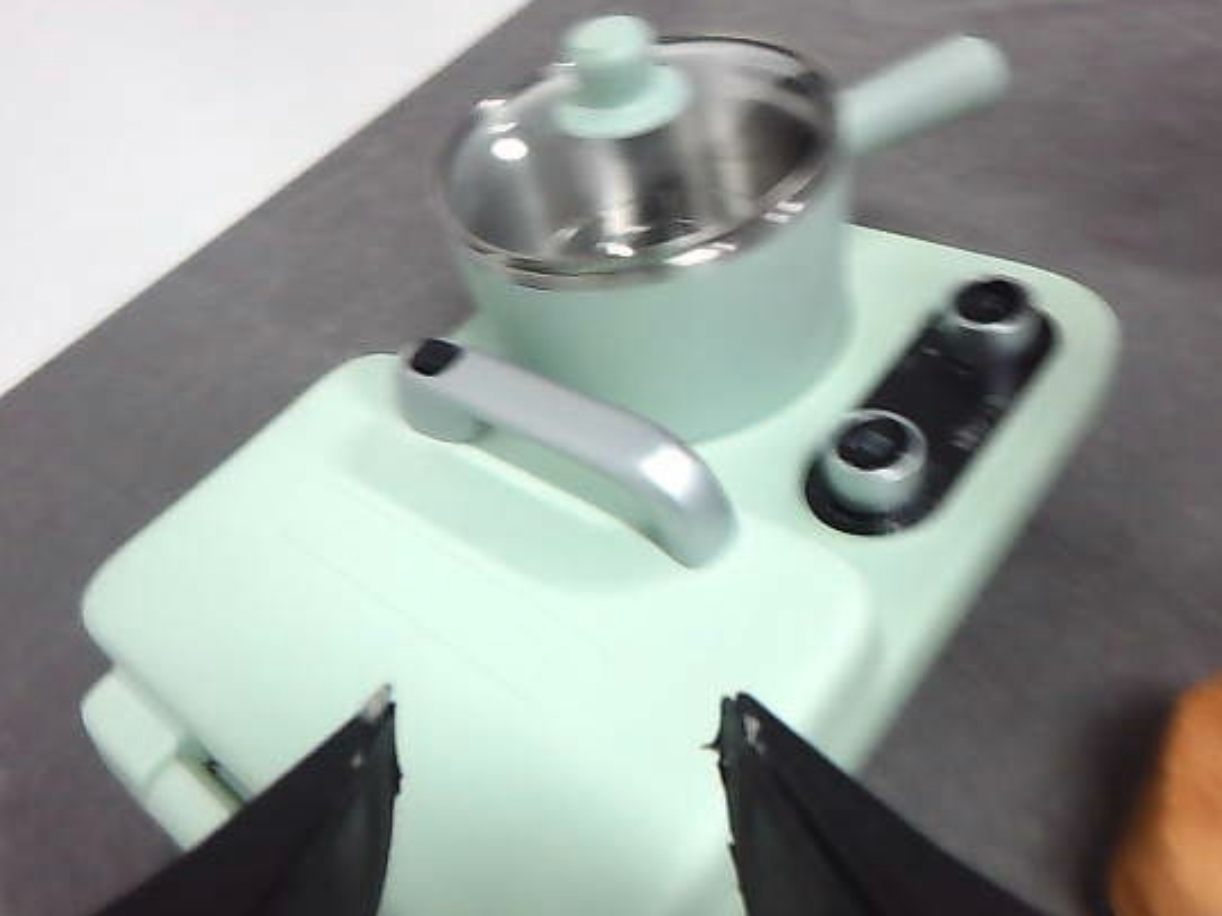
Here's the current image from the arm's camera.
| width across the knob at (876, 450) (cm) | 3.3 |
